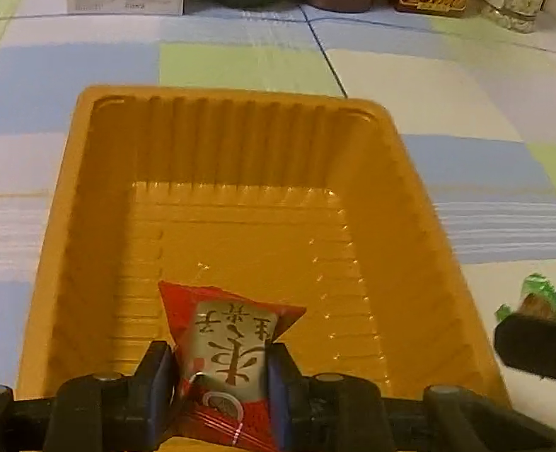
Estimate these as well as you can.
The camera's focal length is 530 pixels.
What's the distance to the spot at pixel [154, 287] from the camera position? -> Its depth is about 30.9cm.
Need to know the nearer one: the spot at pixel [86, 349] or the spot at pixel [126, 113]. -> That's the spot at pixel [86, 349].
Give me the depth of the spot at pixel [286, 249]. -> Roughly 34.8cm from the viewpoint.
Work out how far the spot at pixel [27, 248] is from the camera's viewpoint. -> I'd estimate 31.1cm.
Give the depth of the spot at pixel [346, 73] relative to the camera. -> It's about 52.0cm away.
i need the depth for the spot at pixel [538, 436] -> The camera is 7.7cm from the spot at pixel [538, 436].
